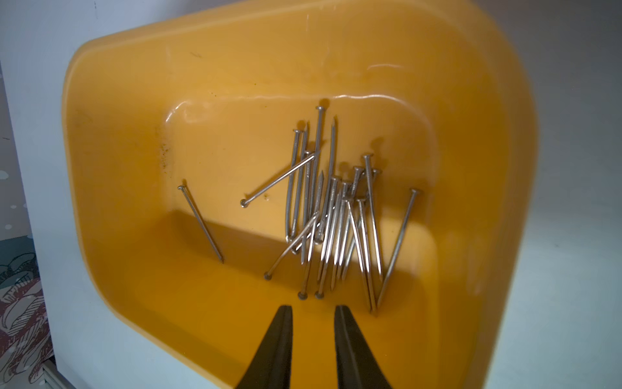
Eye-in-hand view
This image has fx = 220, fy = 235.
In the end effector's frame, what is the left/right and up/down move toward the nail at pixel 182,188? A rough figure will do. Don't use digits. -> left by five inches and up by zero inches
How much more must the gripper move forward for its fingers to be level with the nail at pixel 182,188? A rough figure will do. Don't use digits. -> four inches
